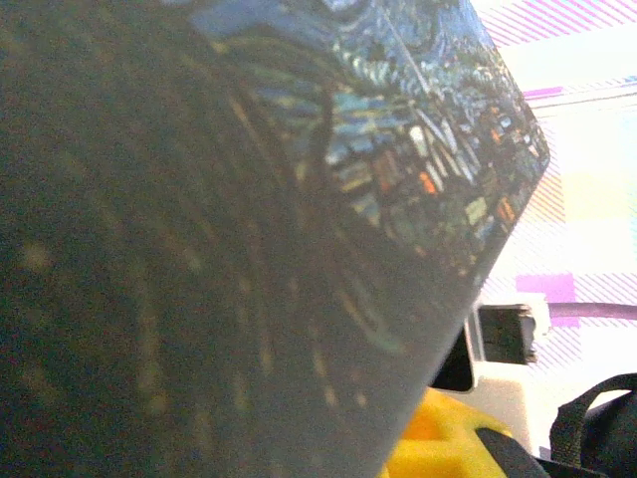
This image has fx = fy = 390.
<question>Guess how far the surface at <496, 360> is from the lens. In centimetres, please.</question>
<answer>Around 15.5 centimetres.</answer>
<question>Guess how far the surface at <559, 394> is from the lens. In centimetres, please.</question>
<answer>Around 62.0 centimetres.</answer>
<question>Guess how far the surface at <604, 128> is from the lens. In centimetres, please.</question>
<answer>Around 67.5 centimetres.</answer>
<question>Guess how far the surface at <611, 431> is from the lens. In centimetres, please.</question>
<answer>Around 18.5 centimetres.</answer>
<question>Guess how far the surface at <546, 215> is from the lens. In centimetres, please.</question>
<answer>Around 67.8 centimetres.</answer>
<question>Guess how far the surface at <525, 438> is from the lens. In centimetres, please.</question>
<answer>Around 15.2 centimetres.</answer>
